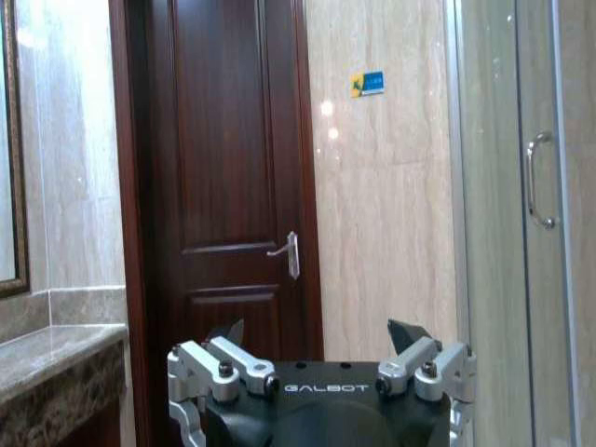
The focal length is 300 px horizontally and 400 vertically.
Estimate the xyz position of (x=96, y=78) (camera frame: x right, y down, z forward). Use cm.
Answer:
(-92.8, -50.7, 136.6)

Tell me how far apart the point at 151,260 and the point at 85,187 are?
0.393 meters

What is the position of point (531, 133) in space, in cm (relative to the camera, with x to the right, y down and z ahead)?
(54.5, -16.7, 71.5)

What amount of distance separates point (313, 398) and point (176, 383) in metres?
0.074

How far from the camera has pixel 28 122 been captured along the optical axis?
136.9 centimetres

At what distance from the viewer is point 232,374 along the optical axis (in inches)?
5.35

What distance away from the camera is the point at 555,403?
2.267 ft

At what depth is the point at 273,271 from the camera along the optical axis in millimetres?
1352

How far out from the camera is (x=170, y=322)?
142.7cm

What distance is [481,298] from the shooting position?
1.085 meters

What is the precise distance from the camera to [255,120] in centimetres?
135.9

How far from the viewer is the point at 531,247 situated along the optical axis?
0.729 metres

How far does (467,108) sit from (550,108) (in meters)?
0.437

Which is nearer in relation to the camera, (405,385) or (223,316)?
(405,385)

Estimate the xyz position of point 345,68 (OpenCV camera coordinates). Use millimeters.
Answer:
(175, -477, 1210)

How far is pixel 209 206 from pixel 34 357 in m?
0.745

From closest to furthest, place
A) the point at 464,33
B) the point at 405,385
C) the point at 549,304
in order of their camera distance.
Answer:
1. the point at 405,385
2. the point at 549,304
3. the point at 464,33

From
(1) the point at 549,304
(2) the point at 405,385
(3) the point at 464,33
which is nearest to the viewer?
(2) the point at 405,385

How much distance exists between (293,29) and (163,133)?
704 millimetres

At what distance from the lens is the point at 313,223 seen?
1.205m

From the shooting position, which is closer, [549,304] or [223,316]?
[549,304]

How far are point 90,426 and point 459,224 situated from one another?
1555mm

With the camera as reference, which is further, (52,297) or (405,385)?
(52,297)
